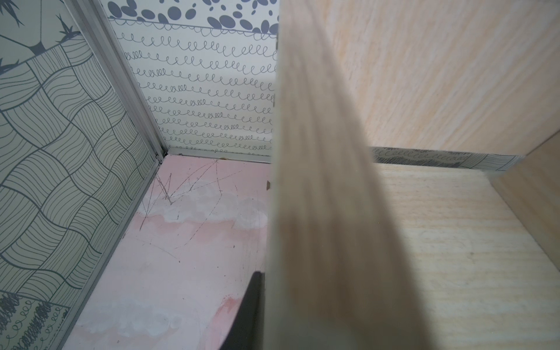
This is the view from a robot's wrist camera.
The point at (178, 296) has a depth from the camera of 318 mm.
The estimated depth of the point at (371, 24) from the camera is 85 mm.
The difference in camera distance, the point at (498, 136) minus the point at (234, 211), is -282 mm.
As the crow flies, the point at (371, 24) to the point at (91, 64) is 460 mm.
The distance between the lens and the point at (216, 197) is 429 mm.
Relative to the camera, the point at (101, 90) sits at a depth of 363 mm.
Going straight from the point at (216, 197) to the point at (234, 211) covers 54 mm.
